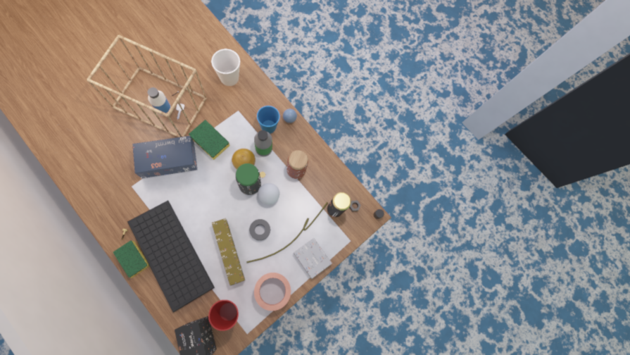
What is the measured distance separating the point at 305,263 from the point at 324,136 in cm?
96.9

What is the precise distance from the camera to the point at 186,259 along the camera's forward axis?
1.109 metres

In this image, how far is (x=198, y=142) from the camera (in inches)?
46.93

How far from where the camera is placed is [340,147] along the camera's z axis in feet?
6.454

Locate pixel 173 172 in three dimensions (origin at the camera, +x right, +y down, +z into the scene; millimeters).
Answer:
(-439, -17, 1173)

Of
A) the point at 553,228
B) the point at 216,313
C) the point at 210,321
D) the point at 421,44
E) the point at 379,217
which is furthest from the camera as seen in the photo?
the point at 421,44

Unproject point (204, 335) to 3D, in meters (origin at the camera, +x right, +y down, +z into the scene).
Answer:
(-0.283, 0.404, 0.966)

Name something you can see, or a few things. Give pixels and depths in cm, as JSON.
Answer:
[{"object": "sponge", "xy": [209, 139], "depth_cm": 119.8}, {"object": "cup", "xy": [223, 315], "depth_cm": 109.1}, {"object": "bottle", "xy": [158, 100], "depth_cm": 114.8}, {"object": "jar", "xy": [248, 179], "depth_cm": 108.0}]

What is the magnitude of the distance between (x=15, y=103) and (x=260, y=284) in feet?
3.167

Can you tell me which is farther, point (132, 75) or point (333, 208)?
point (132, 75)

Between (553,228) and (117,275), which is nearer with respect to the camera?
(117,275)

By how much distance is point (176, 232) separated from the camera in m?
1.126

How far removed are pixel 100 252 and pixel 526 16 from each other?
2591 mm

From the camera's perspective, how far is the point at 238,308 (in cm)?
110.4

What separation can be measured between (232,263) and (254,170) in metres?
0.277

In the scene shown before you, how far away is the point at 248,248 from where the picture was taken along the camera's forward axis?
115.1 cm

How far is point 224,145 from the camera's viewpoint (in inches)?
47.17

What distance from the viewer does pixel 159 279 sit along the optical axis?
3.573ft
